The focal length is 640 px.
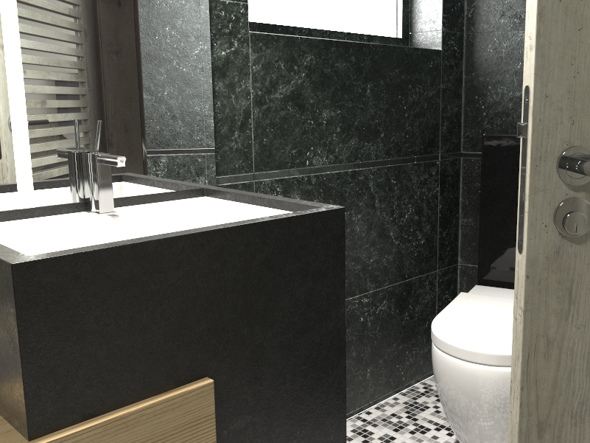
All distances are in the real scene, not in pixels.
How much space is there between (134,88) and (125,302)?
0.79 m

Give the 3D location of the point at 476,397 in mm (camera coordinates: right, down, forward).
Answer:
(585, 568, 2031)

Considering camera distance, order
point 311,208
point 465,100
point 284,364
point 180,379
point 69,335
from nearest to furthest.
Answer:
point 69,335
point 180,379
point 284,364
point 311,208
point 465,100

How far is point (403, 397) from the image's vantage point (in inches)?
113

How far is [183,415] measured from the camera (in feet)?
4.52

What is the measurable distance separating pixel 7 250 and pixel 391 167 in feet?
5.71

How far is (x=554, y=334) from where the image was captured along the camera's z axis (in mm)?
1013

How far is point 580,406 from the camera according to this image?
3.40 ft

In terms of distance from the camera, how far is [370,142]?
2.58 m

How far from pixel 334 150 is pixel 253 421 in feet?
3.96

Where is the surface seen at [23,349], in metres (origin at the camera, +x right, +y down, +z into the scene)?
(-0.46, 0.22, 1.17)

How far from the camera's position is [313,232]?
159 cm

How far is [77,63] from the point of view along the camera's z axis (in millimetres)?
1747

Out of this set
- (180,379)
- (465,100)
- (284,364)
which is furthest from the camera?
(465,100)

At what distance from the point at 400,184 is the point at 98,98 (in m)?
1.37

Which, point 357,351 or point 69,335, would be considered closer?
point 69,335

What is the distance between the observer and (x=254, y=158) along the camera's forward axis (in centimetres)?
222

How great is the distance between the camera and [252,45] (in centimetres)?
215

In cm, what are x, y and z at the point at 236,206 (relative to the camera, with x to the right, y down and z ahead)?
(-17, -4, 193)

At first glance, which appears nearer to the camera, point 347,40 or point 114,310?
point 114,310

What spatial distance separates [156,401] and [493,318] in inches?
54.6

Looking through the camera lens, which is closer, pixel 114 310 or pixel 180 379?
pixel 114 310

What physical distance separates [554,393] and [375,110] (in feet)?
5.63
